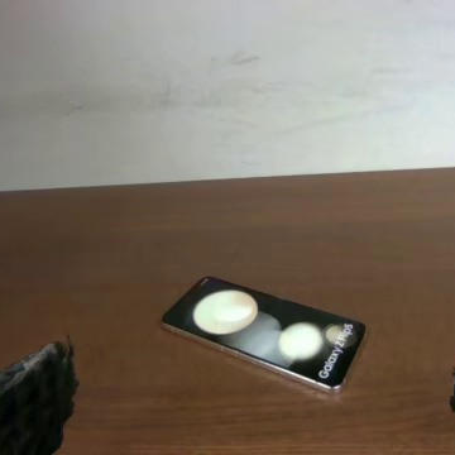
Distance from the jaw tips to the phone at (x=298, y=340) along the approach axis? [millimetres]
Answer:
183 mm
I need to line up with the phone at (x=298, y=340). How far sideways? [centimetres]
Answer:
Right by 2.1 cm
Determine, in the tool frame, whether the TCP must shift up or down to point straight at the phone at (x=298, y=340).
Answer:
Down
